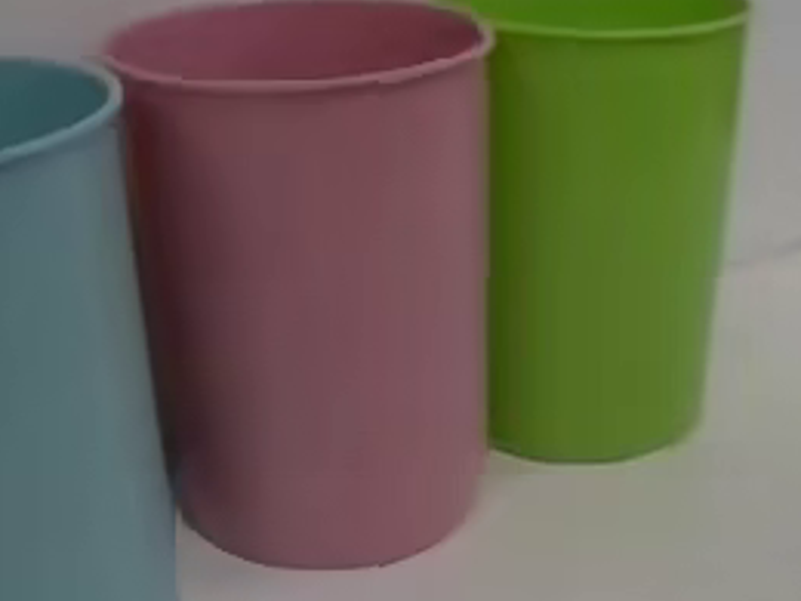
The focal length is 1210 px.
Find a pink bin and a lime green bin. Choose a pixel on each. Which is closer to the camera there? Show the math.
Pink bin: pixel (309, 232), depth ≈ 47.1 cm
Lime green bin: pixel (611, 137), depth ≈ 54.9 cm
Compare the depths: 47.1 < 54.9
Answer: pink bin
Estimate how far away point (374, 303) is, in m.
0.495
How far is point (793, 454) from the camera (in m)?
0.658
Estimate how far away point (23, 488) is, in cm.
42.2
